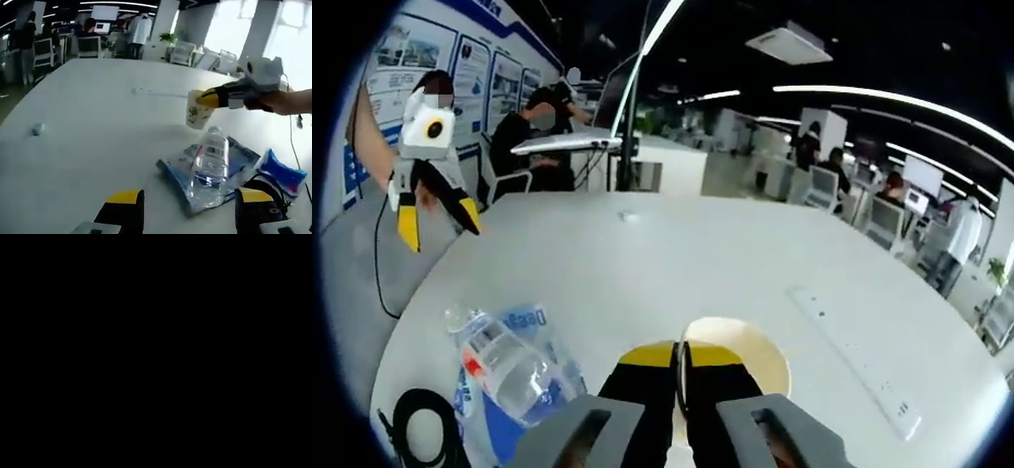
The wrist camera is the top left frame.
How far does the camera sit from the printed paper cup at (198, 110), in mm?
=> 322 millimeters
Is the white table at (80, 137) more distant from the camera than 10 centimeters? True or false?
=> True
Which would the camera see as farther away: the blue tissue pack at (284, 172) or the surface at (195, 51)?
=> The surface at (195, 51)
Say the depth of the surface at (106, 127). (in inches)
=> 13.0 inches
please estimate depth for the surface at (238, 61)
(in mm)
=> 2756 millimeters
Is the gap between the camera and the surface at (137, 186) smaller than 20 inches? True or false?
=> True
